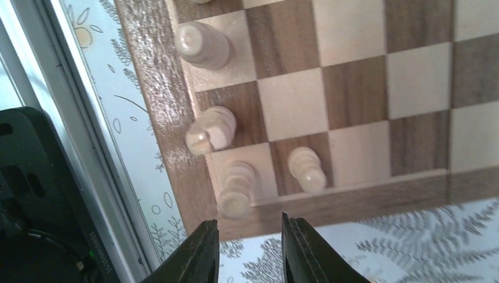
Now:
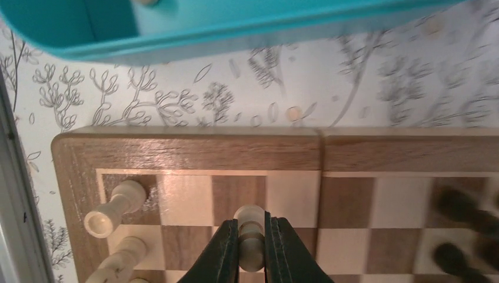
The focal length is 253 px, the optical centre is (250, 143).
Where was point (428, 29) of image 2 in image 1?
out of view
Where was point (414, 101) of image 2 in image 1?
out of view
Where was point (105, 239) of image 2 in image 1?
out of view
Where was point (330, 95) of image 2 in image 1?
out of view
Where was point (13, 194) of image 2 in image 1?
out of view
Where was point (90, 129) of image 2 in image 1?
out of view
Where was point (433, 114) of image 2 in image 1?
out of view
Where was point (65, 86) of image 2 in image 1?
out of view
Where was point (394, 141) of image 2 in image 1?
out of view
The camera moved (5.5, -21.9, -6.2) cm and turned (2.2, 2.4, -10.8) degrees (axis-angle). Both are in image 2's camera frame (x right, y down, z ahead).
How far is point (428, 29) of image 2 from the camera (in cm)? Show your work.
Match in image 1: out of view, so can't triangulate
Depth by eye ≈ 13.8 cm
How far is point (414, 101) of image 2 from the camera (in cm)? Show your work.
Match in image 1: out of view, so can't triangulate
Depth by eye ≈ 14.8 cm
